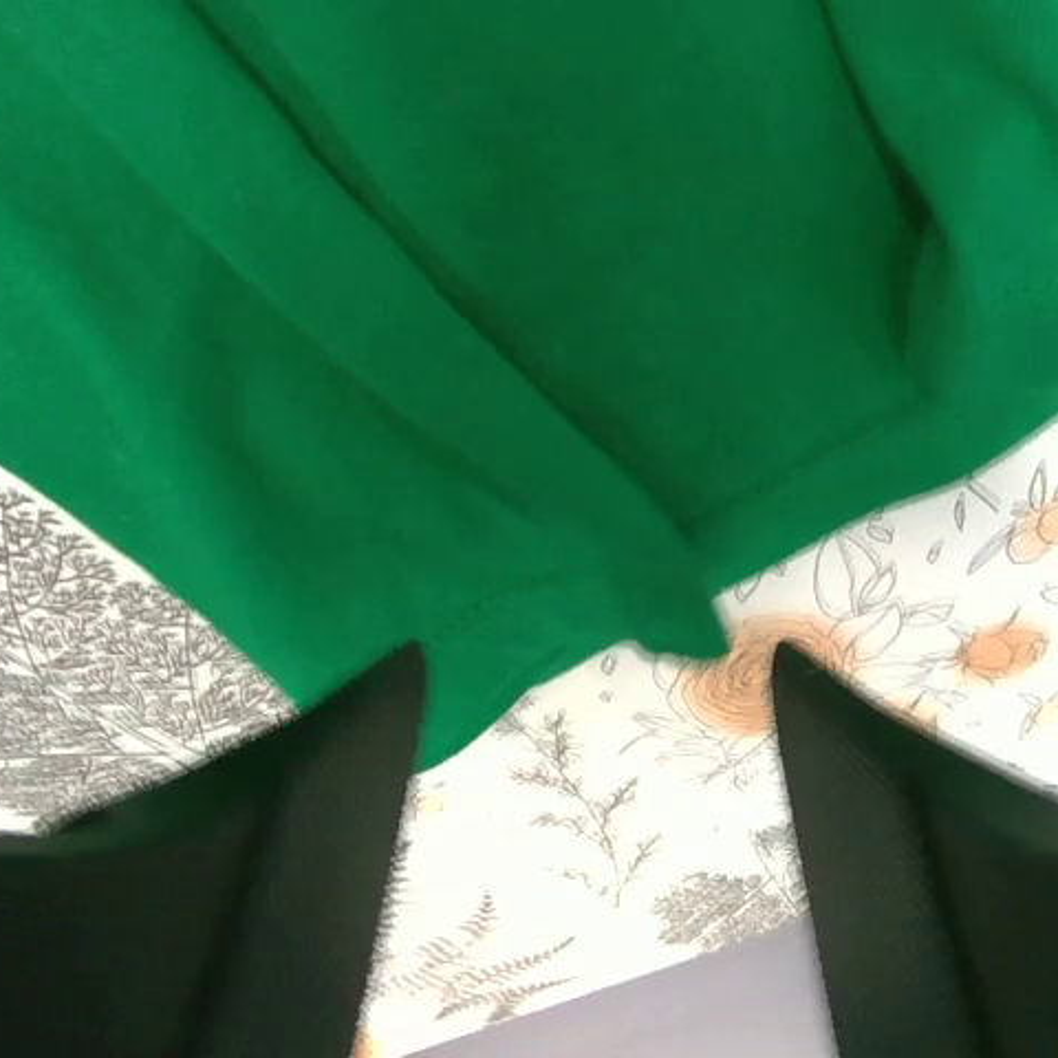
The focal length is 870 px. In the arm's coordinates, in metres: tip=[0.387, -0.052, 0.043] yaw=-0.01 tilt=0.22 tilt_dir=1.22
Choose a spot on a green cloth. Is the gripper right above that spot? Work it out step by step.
Green cloth: pixel (477, 329)
Where the gripper would land: (586, 562)
Gap right in the image ≈ -0.016 m
Gap up in the image ≈ 0.048 m
Image right, in the arm's axes = (cos(yaw), sin(yaw)) = (cos(-0.01), sin(-0.01)) = (1.000, -0.010)
Image up, in the arm's axes = (-sin(yaw), cos(yaw)) = (0.010, 1.000)
Move = gap right × image right + gap up × image up = -0.016 × (1.000, -0.010) + 0.048 × (0.010, 1.000) = (-0.016, 0.048) m
New position = tip + move = (0.387, -0.052) + (-0.016, 0.048) = (0.371, -0.004) m
Distance to move = √((-0.016)² + 0.048²) = 0.051 m
Lined up (within 0.02 m)? 0.051 ≥ 0.02, so no
